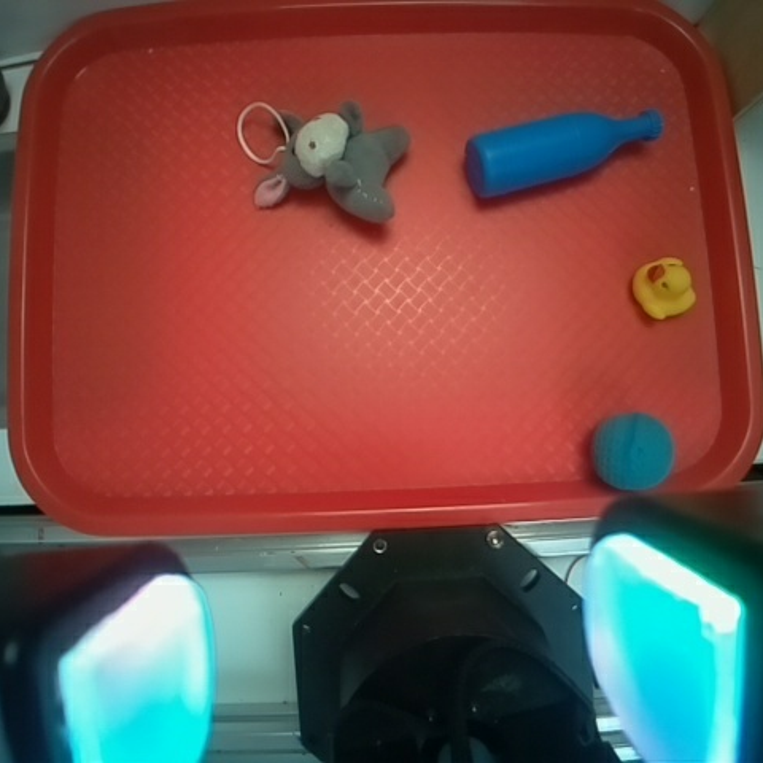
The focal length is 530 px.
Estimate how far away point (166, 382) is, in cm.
28.3
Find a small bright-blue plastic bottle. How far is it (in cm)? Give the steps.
Pixel: (518, 158)
Endpoints: (466, 170), (662, 121)
Size in the image = √((662 - 466)² + (170 - 121)²) = 202 px
True size ≈ 11.2 cm
Distance from the camera = focal length × true size / size in the image = 530 × 11.2 / 202 = 29.4 cm
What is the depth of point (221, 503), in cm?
27.7
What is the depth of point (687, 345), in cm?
29.3
